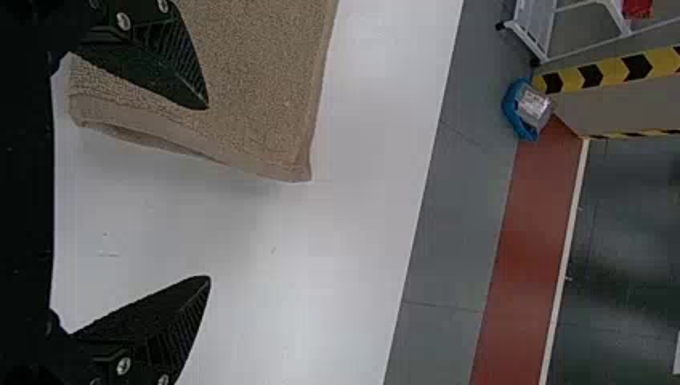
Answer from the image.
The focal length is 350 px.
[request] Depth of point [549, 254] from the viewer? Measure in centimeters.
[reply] It's about 232.5 cm away.
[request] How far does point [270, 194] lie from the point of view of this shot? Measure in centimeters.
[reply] About 28.0 cm from the camera.
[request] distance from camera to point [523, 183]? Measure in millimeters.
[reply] Maybe 2084 mm.
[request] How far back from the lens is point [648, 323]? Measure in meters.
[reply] I'd estimate 3.756 m.
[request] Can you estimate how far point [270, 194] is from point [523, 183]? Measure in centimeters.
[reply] Around 213.1 cm, point to point.
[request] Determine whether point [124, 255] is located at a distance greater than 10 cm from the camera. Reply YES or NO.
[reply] YES
